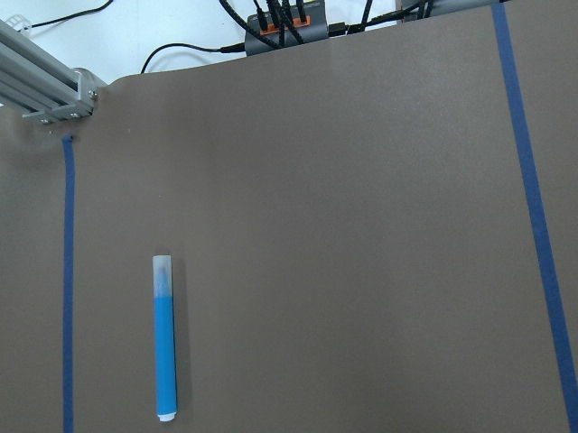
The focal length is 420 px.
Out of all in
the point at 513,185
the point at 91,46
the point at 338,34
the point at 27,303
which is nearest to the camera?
the point at 513,185

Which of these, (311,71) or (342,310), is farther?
(311,71)

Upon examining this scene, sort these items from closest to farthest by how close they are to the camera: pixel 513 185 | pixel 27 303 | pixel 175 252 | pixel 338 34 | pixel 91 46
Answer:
pixel 513 185, pixel 175 252, pixel 27 303, pixel 338 34, pixel 91 46

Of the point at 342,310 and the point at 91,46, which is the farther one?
the point at 91,46

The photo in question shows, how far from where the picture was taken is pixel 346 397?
317mm

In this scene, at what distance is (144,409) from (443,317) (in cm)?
25.5

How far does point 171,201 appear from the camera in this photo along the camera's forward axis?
379mm

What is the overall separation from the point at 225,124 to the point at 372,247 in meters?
0.172

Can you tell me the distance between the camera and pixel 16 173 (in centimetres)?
42.3

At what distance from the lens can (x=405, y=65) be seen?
0.353m

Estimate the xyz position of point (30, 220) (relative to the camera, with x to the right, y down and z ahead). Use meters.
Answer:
(-0.255, 0.005, 0.409)

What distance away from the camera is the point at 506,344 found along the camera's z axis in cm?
29.9

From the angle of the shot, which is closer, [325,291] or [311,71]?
[325,291]

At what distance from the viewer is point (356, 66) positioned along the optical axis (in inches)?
14.27

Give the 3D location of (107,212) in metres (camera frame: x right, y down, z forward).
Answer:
(-0.170, -0.002, 0.391)

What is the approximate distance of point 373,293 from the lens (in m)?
0.326

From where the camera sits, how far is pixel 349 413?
12.38 inches

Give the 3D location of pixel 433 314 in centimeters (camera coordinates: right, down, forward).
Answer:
(10.8, 7.5, 31.4)

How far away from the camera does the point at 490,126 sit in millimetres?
329

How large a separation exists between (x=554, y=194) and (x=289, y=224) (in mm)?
203

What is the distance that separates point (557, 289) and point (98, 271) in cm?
37.7

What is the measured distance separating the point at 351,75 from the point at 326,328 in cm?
21.6

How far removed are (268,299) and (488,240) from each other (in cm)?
17.7
